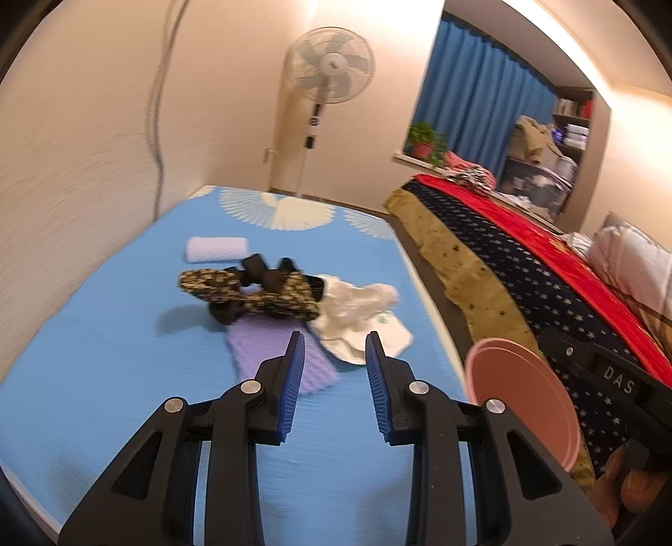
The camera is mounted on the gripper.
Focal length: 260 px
**What's the depth of pixel (272, 253) in this frame in inches?**
15.5 inches

**I need to know: is pixel (513, 187) over 200 inches from the camera? Reply YES or NO.**
NO

**Please determine how far apart pixel (272, 253) and pixel (349, 79) are. Report lengths in inches.**
45.9 inches

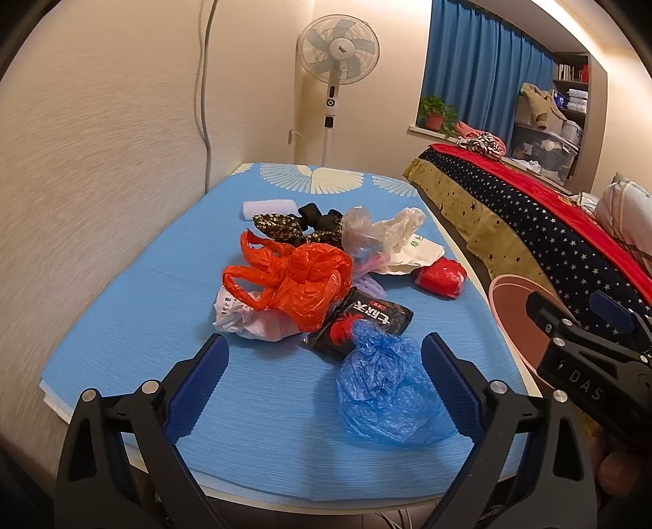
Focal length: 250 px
**What's the depth of pixel (398, 131) in this frame in inches?**
58.6 inches

**I need to know: is pixel (474, 279) over 21 inches from the camera? Reply YES or NO.**
NO

**Please determine how far apart pixel (376, 281) and pixel (345, 362) are. Report lengths in inches.**
5.7 inches

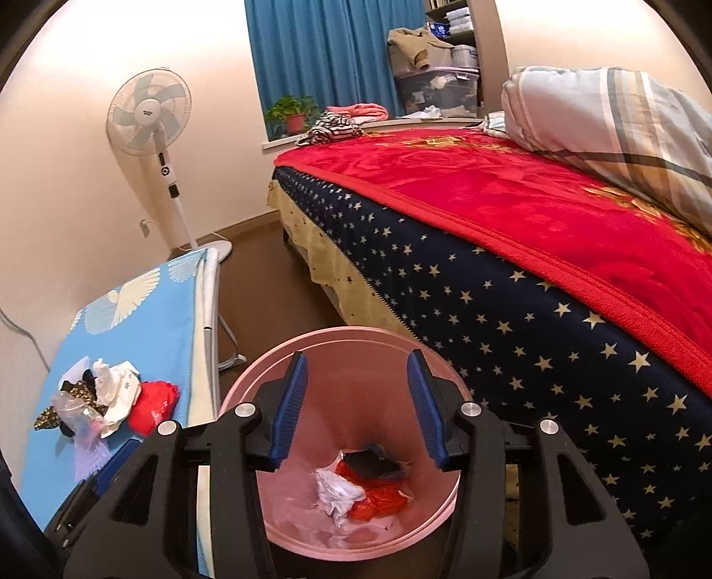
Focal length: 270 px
**What's the depth of pixel (522, 308) in this frame in inches?**
6.1 inches

**I need to know: is pixel (432, 398) over 1 inch from the camera? Reply YES or NO.**
YES

**Please determine how far apart pixel (198, 293) and pixel (522, 308) are. Report lengths in inches.**
17.8 inches

